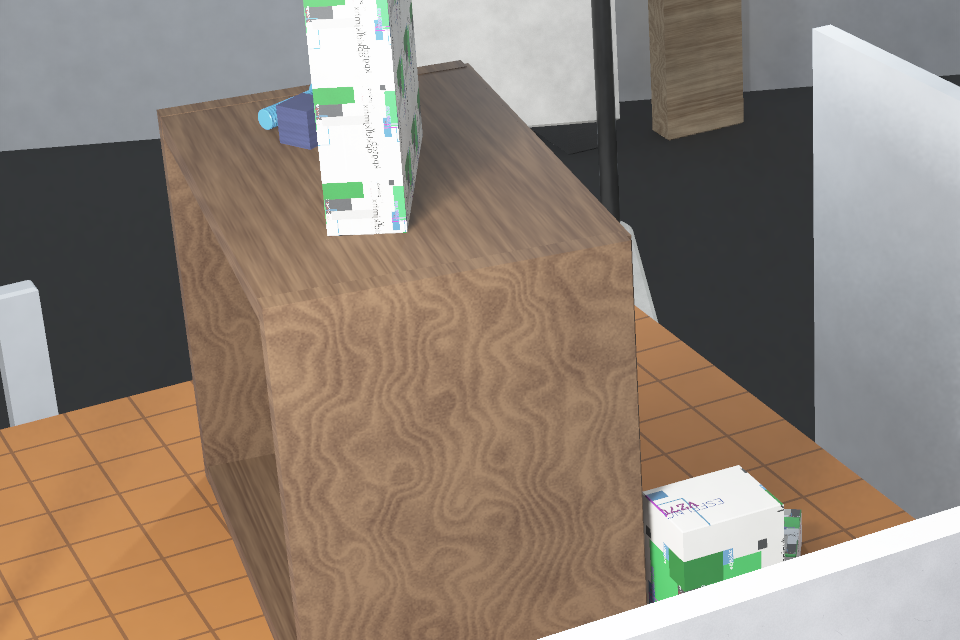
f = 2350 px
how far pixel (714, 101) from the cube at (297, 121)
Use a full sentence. The straight-line distance between pixel (714, 101) and the cube at (297, 121) is 3.44 m.
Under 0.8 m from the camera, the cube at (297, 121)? nope
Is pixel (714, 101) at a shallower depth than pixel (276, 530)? nope
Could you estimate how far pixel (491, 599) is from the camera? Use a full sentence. Pixel (491, 599) lies at roughly 1.56 m from the camera.
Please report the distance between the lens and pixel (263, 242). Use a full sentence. Pixel (263, 242) lies at roughly 1.52 m from the camera.
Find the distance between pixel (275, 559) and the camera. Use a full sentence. Pixel (275, 559) is at a depth of 1.73 m.
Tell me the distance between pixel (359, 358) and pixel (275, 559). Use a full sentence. A straight line from pixel (359, 358) to pixel (275, 559) would be 0.33 m long.
